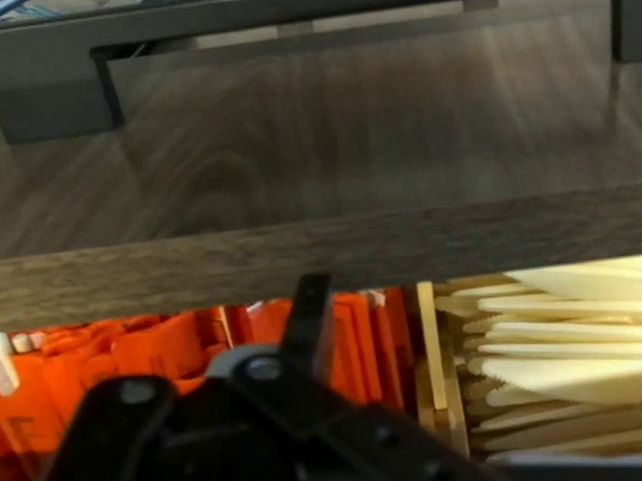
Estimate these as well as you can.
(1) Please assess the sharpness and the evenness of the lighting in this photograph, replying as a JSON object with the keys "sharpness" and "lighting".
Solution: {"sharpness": "somewhat soft", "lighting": "uneven, with a dim upper area and brighter areas at the bottom"}
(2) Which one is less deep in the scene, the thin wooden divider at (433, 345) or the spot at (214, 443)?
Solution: the spot at (214, 443)
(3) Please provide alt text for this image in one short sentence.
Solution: A dark gripper reaches over an open drawer of orange-red packets and pale wooden-looking cutlery.
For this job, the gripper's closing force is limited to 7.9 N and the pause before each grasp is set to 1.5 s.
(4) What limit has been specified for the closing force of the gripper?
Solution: 7.9 N
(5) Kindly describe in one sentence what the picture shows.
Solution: A dark gripper is positioned in front of a wood-grain drawer with a dark handle, above an open compartmented drawer holding orange-red packets on the left and pale, wooden-looking knives on the right.
